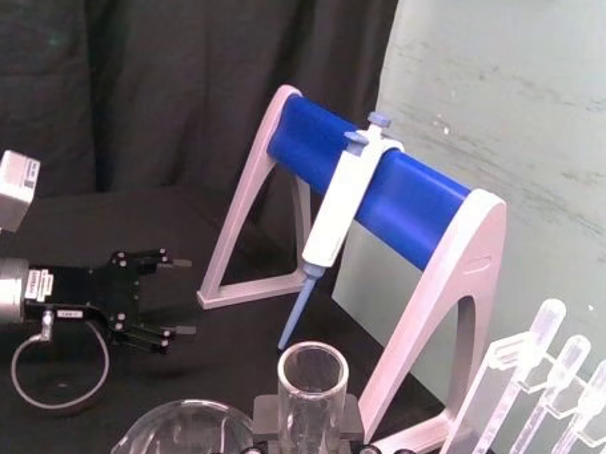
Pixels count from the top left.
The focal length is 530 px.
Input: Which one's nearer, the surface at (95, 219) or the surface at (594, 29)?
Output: The surface at (594, 29).
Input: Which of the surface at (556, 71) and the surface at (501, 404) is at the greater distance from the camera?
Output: The surface at (556, 71).
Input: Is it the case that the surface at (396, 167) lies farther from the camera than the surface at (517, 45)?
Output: Nope.
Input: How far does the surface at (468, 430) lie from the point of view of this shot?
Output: 400 mm.
